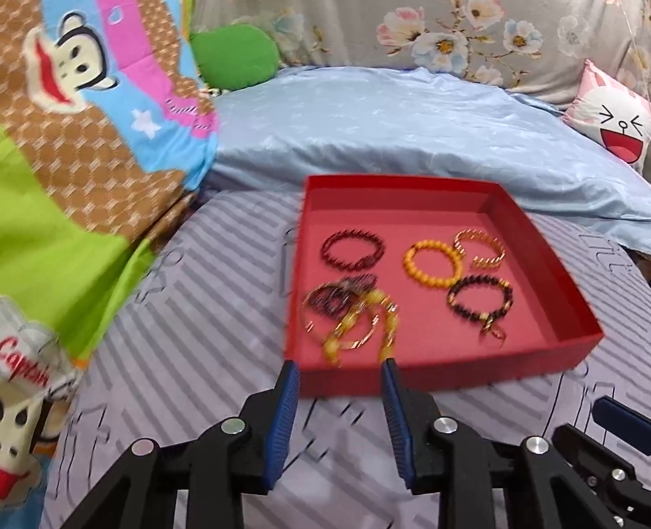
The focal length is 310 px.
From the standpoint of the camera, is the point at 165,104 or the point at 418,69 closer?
the point at 165,104

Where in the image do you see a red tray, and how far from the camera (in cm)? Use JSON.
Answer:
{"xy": [439, 373], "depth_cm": 17.5}

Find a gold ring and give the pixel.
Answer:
(497, 261)

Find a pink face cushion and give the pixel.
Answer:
(621,121)

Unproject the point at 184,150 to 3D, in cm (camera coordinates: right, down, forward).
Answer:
(-22.6, -18.4, 43.7)

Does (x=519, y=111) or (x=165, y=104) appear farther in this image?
(x=519, y=111)

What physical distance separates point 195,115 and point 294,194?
305 millimetres

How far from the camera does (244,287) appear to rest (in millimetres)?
285

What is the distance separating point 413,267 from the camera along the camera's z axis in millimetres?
290

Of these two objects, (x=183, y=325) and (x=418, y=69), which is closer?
(x=183, y=325)

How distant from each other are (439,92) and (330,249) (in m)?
0.806

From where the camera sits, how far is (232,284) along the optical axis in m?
0.287

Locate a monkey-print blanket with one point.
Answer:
(36, 161)

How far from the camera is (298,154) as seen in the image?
18.14 inches

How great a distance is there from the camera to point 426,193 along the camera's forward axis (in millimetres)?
355

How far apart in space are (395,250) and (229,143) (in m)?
0.338

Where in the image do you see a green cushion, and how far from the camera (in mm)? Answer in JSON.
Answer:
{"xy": [238, 55], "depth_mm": 826}

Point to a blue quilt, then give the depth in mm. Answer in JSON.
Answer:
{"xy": [414, 131], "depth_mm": 511}

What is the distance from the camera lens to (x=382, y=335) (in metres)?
0.239

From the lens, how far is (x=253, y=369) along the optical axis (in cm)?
22.0

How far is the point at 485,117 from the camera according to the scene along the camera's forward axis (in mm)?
647

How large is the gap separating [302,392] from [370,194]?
0.245 meters

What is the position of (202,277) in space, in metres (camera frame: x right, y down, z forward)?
(-0.124, 0.012, 0.296)
